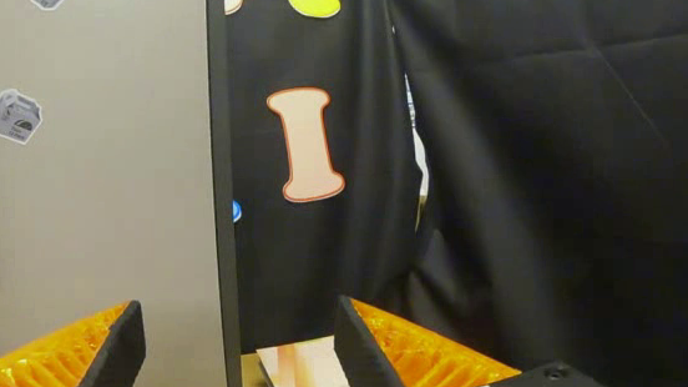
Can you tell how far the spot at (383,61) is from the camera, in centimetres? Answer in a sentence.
Seen from the camera, the spot at (383,61) lies at a depth of 107.6 centimetres.
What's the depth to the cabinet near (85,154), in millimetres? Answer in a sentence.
Measured from the camera, the cabinet near (85,154) is 258 millimetres away.
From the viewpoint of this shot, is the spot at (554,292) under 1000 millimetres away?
Yes
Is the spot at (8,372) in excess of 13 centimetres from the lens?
No
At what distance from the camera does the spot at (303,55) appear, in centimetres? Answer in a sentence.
From the viewpoint of this photo, the spot at (303,55) is 94.8 centimetres away.
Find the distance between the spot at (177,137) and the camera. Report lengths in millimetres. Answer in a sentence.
The camera is separated from the spot at (177,137) by 297 millimetres.
